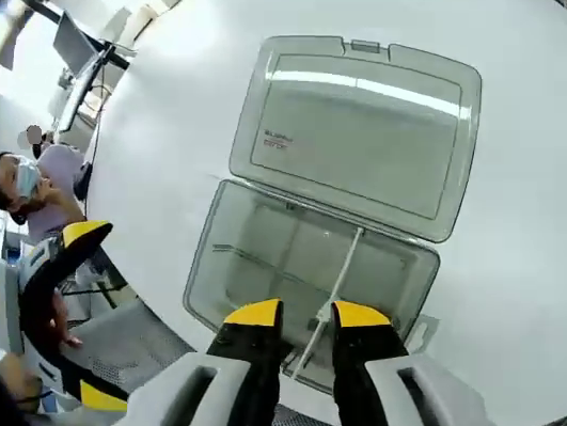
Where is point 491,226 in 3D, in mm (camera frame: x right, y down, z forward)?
(171, 14, 127)

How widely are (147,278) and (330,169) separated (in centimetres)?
27.2

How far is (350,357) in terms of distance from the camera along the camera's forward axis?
62mm

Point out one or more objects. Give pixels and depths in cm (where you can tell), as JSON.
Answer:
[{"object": "clear box", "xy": [260, 263]}, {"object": "lid", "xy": [361, 135], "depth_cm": 13.3}, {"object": "divider", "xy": [336, 282], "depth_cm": 16.9}, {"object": "white table", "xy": [537, 209]}]

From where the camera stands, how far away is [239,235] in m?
0.209

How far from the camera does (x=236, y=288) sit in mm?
202

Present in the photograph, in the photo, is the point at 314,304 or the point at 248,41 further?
the point at 248,41

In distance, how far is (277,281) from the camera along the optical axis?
0.620ft

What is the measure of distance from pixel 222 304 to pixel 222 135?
18.2 centimetres

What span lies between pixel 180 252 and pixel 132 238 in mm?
117

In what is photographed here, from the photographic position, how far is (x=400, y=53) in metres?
0.104

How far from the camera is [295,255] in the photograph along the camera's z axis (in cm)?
18.6

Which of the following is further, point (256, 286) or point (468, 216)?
point (256, 286)

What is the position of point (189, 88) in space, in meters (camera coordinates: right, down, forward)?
(-0.149, -0.190, 0.288)

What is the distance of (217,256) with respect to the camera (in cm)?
19.1

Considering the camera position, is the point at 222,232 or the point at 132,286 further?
the point at 132,286

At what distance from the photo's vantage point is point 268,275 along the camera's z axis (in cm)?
19.3

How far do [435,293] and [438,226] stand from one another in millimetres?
67
